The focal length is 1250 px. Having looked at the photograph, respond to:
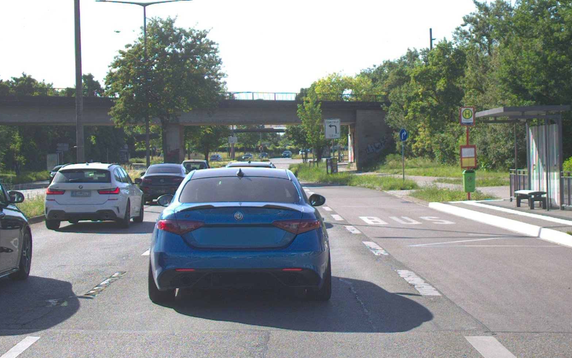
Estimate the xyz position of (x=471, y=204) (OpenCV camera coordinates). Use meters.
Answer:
(5.52, 0.76, 37.07)

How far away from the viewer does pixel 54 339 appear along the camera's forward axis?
10615 mm

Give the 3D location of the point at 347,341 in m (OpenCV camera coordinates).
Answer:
(0.52, 1.38, 10.69)

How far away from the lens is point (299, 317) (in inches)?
476

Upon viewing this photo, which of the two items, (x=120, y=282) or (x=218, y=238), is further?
(x=120, y=282)

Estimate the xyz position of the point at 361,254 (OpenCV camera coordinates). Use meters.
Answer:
(1.21, 1.20, 20.01)

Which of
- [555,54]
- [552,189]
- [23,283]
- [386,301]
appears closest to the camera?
[386,301]

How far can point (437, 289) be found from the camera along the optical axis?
1461 cm

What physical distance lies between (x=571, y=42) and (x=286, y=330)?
2096 inches

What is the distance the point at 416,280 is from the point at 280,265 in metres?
4.26

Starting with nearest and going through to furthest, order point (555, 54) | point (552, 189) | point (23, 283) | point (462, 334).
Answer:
1. point (462, 334)
2. point (23, 283)
3. point (552, 189)
4. point (555, 54)

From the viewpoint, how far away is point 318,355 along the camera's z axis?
388 inches

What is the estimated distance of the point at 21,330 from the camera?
36.6 feet

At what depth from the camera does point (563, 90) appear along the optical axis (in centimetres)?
6202

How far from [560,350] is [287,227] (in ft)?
9.55

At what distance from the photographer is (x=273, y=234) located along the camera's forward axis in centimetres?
1180

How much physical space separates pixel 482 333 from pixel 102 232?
15.9m

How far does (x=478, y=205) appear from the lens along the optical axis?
1454 inches

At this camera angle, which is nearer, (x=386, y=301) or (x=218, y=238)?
(x=218, y=238)

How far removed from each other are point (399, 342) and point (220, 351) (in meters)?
1.58

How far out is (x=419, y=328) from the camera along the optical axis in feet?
37.4

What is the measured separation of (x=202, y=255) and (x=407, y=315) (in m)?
2.17

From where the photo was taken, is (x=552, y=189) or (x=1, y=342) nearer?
(x=1, y=342)
